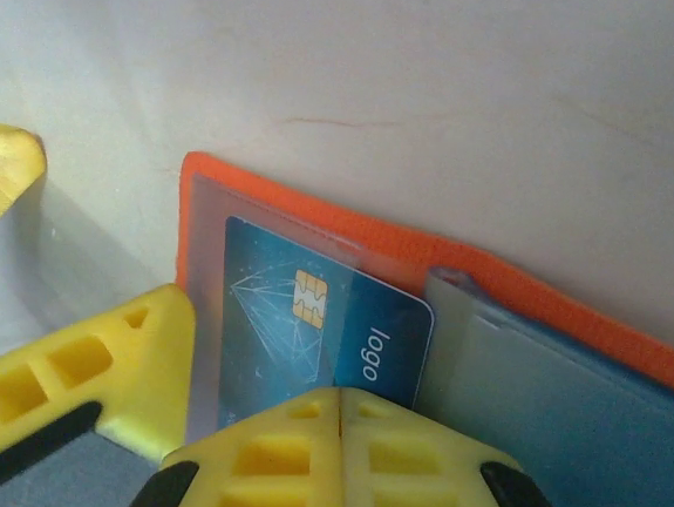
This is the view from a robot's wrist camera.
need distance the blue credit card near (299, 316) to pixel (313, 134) approximately 4.0 cm
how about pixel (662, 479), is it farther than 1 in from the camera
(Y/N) Y
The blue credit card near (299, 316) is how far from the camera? approximately 10.3 cm
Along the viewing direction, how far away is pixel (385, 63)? approximately 8.0 cm
